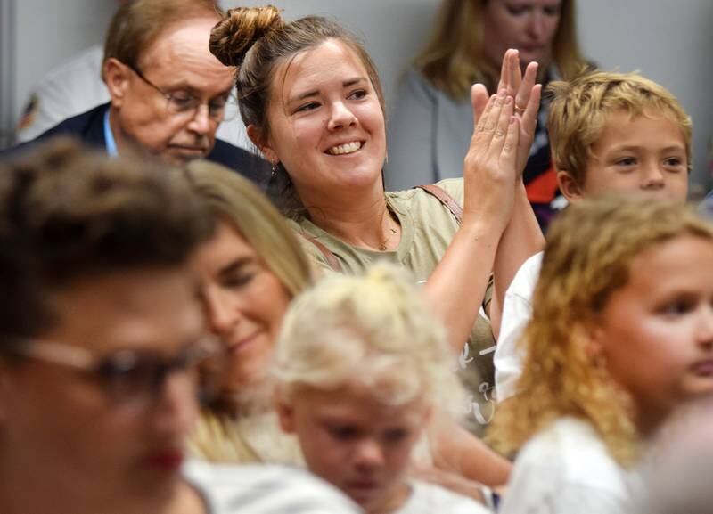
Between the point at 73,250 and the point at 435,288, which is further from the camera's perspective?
the point at 435,288

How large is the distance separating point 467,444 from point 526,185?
316 cm

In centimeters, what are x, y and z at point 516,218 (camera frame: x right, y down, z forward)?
(36, -9, 579)

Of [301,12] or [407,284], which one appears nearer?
[407,284]

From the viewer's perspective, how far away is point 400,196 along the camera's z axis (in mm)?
6238

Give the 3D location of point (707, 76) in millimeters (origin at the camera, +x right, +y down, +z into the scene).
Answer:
(1305, -673, 9539)

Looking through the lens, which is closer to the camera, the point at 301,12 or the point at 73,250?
the point at 73,250

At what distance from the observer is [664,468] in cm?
286

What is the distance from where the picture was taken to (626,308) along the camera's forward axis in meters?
3.84

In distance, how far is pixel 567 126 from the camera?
19.9ft

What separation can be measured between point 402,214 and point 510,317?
922 mm

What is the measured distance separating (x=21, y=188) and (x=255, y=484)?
47 cm

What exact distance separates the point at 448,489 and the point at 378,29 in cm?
491

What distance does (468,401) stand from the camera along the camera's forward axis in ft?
17.6

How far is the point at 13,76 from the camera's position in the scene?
8.74 metres

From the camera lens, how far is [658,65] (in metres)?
9.44

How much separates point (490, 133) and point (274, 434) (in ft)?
6.51

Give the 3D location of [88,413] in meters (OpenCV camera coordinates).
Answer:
(-0.29, 0.17, 2.73)

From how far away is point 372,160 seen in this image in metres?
5.85

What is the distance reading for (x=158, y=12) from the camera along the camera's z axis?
742 cm

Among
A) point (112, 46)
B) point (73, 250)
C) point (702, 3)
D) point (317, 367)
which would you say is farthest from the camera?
point (702, 3)

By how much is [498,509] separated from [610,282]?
45 centimetres

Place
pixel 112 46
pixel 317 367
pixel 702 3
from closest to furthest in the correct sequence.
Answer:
pixel 317 367
pixel 112 46
pixel 702 3
